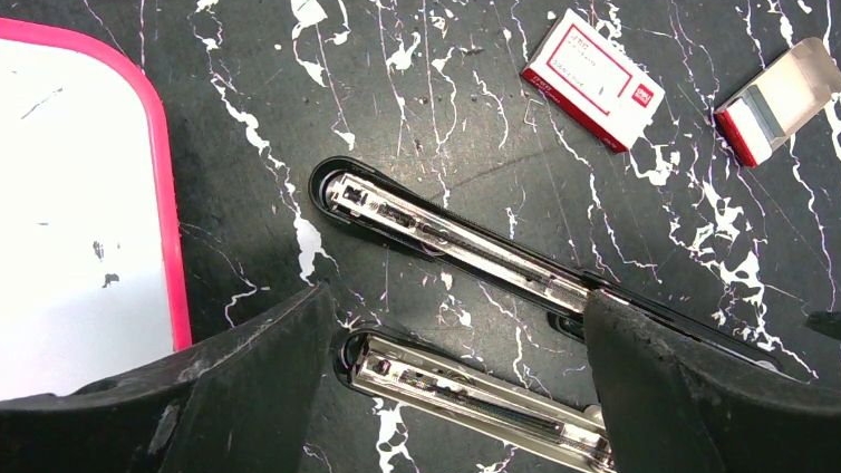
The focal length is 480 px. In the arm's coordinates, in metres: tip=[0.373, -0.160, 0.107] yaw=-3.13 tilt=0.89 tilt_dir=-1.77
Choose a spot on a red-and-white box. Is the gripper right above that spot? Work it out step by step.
Red-and-white box: pixel (580, 70)
Going straight down, the gripper lands at: (409, 274)
Offset right in the picture ≈ 0.084 m
Offset up in the picture ≈ 0.102 m
Picture right, in the arm's axes = (cos(yaw), sin(yaw)) = (cos(-3.13), sin(-3.13)) = (-1.000, -0.012)
Picture up, in the arm's axes = (-sin(yaw), cos(yaw)) = (0.012, -1.000)
Move = offset right · picture right + offset up · picture up = 0.084 · (-1.000, -0.012) + 0.102 · (0.012, -1.000) = (-0.083, -0.103) m
New position = tip + move = (0.373, -0.160) + (-0.083, -0.103) = (0.290, -0.263) m
Distance to move = √((-0.083)² + (-0.103)²) = 0.132 m
Lined up (within 0.02 m)? 0.132 ≥ 0.02, so no
